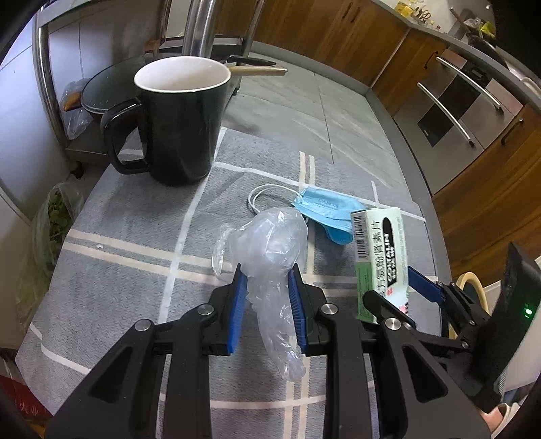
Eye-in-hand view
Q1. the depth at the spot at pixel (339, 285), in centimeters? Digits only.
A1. 20.4

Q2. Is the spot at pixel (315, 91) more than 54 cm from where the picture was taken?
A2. yes

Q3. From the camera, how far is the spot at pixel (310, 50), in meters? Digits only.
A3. 1.025

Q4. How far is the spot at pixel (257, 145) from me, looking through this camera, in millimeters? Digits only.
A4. 260

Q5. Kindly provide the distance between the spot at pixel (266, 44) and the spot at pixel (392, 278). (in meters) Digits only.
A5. 1.517

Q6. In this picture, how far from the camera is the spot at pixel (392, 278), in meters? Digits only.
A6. 0.164

